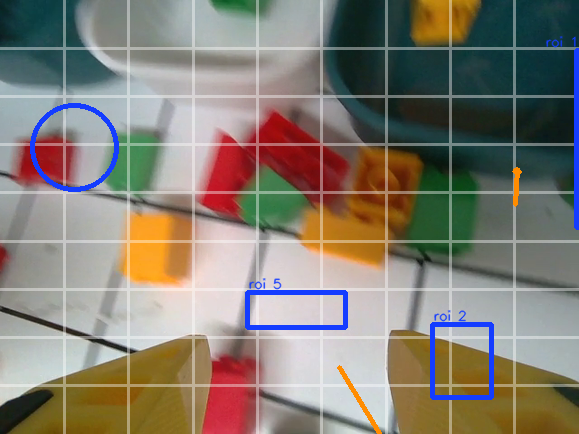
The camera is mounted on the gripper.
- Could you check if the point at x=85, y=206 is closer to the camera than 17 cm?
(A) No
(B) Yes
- (A)
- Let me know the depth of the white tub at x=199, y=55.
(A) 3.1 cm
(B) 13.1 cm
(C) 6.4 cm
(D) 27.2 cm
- (D)
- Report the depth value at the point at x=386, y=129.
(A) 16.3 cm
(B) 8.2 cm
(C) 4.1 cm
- (A)
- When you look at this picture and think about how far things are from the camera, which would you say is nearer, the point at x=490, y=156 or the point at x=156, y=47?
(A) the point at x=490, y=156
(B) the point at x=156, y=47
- (A)
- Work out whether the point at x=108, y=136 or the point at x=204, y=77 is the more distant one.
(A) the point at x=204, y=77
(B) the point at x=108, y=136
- (B)
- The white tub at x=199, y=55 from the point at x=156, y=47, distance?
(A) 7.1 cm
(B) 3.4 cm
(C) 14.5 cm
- (B)
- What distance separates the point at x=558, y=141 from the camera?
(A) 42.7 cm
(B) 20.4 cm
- (B)
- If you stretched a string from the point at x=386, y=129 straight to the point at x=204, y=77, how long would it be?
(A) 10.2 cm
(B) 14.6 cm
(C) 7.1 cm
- (A)
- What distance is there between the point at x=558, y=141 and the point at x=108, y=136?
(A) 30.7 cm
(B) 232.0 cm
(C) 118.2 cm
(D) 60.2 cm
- (A)
